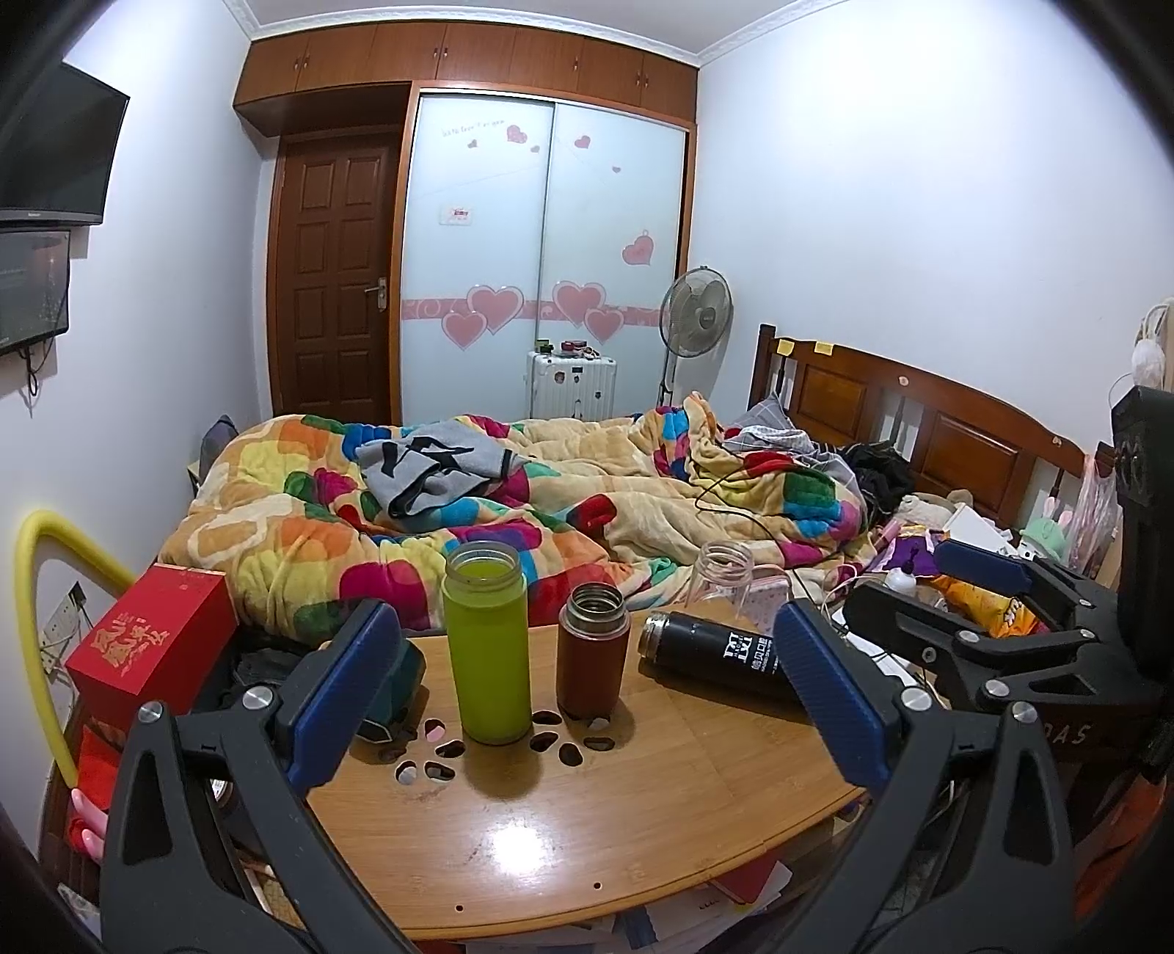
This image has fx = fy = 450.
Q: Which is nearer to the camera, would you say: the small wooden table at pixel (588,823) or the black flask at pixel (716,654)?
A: small wooden table
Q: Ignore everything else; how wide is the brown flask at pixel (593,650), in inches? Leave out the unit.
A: 2.3
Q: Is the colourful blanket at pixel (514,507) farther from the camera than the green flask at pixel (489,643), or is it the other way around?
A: colourful blanket
